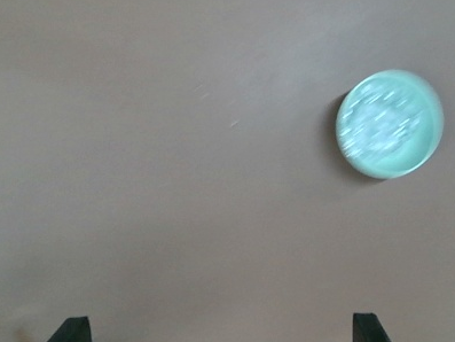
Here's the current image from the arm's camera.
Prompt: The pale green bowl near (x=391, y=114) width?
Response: 0.144 metres

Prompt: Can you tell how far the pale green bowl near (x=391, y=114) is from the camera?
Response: 0.597 metres

